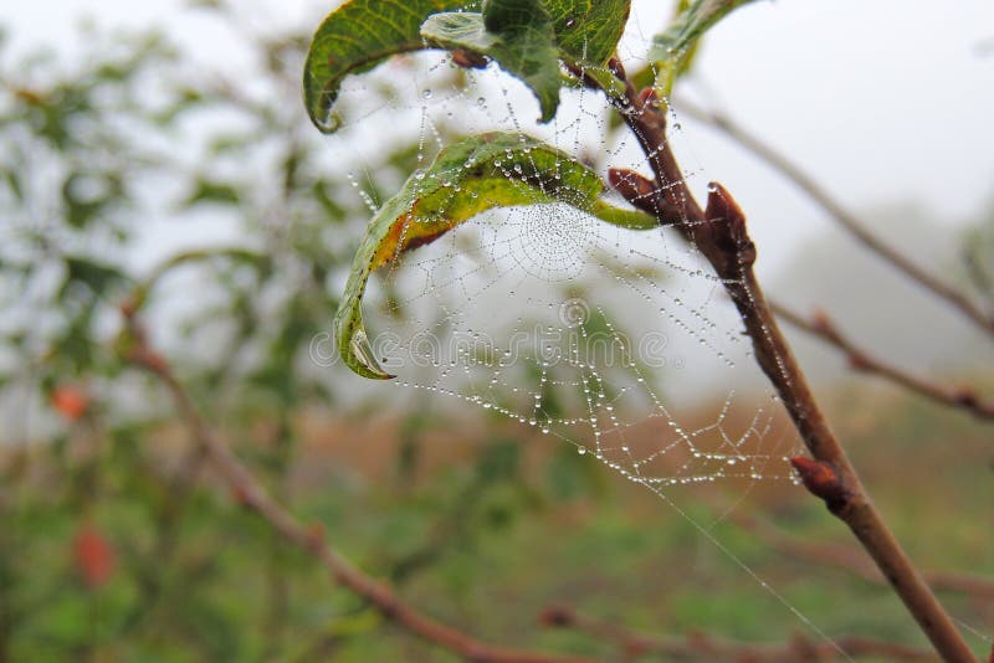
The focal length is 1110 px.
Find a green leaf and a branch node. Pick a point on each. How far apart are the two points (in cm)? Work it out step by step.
Green leaf: at (459, 202), depth ≈ 17.1 cm
Branch node: at (728, 226), depth ≈ 15.9 cm
Difference in the image plane ≈ 3.9 cm
Depth difference = 17.1 − 15.9 = 1.2 cm
Total distance = √(difference in the image plane² + depth difference²) = √(3.9² + 1.2²) = 4.1 cm
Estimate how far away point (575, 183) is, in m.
0.172
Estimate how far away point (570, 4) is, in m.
0.158
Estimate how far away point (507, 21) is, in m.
0.153
